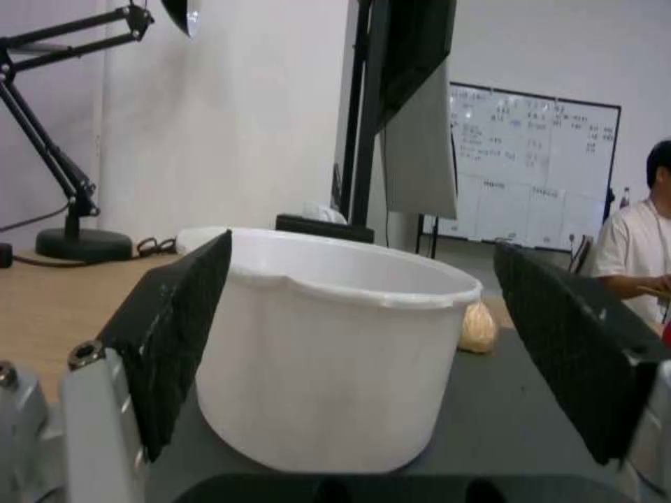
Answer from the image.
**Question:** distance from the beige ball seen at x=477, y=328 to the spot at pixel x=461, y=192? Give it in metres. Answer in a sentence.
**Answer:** Taking depth into account, the beige ball seen at x=477, y=328 and the spot at pixel x=461, y=192 are 2.63 metres apart.

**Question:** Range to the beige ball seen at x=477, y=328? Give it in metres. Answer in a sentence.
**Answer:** In camera coordinates, the beige ball seen at x=477, y=328 has a depth of 0.43 metres.

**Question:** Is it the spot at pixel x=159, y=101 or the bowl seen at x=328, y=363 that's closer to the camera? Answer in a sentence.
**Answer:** Looking at the spot at pixel x=159, y=101 and the bowl seen at x=328, y=363, the camera sits closer to the bowl seen at x=328, y=363.

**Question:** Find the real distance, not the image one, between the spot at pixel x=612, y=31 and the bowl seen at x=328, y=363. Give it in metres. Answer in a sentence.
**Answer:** As the crow flies, the spot at pixel x=612, y=31 to the bowl seen at x=328, y=363 is 3.80 metres.

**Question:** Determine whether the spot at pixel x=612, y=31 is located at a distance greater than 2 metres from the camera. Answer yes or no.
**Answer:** yes

